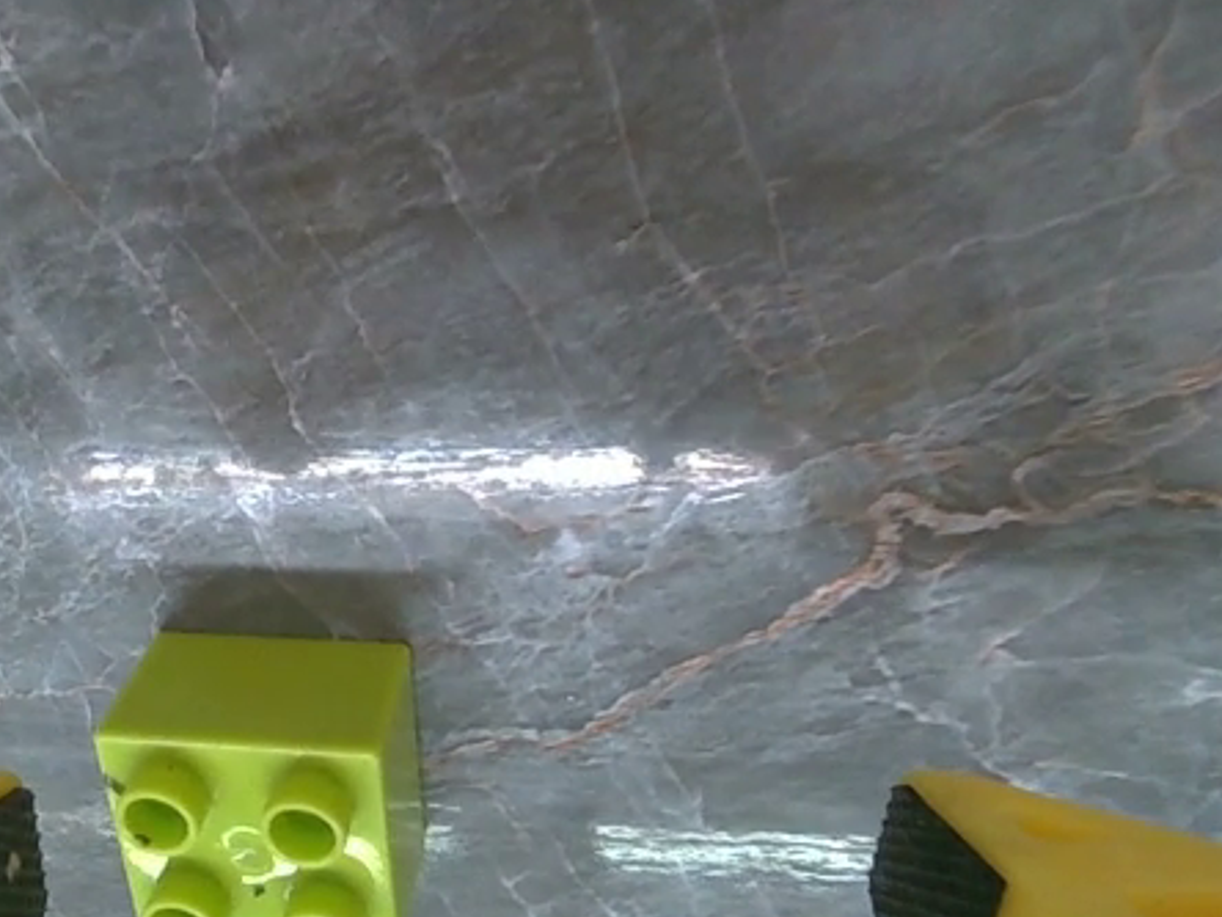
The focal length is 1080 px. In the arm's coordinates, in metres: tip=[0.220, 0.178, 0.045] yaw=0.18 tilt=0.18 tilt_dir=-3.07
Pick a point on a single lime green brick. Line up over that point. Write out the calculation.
Single lime green brick: pixel (262, 797)
Going straight down, the gripper lands at: (505, 607)
Gap right in the image ≈ -0.023 m
Gap up in the image ≈ -0.013 m
Image right, in the arm's axes = (cos(yaw), sin(yaw)) = (cos(0.18), sin(0.18)) = (0.984, 0.179)
Image up, in the arm's axes = (-sin(yaw), cos(yaw)) = (-0.179, 0.984)
Move = gap right × image right + gap up × image up = -0.023 × (0.984, 0.179) + (-0.013) × (-0.179, 0.984) = (-0.020, -0.017) m
Target = tip + move = (0.220, 0.178) + (-0.020, -0.017) = (0.200, 0.161) m
Length of the move = √((-0.020)² + (-0.017)²) = 0.026 m
Already lined up (within 0.02 m)? 0.026 ≥ 0.02, so no
